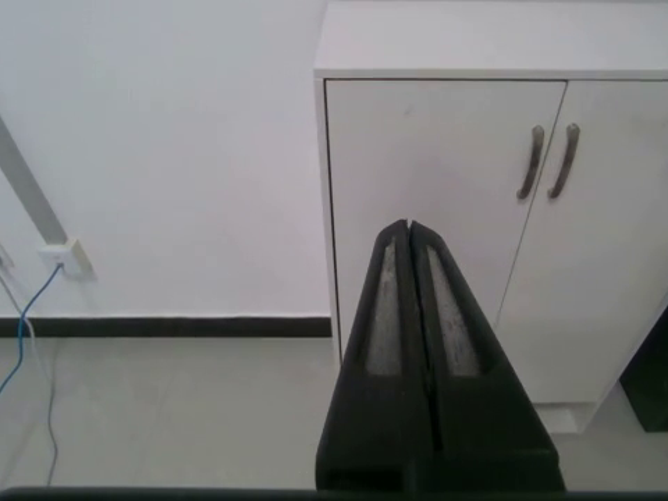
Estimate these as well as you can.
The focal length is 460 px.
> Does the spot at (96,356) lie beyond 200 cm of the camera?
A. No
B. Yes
A
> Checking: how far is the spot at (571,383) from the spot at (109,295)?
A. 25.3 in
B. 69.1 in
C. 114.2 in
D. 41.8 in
D
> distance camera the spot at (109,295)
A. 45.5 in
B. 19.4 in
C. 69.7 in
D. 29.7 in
A
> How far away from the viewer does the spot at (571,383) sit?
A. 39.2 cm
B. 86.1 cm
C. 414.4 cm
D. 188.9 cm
B
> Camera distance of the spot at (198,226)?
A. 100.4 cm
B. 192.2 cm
A
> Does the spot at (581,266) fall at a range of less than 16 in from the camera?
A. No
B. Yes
A
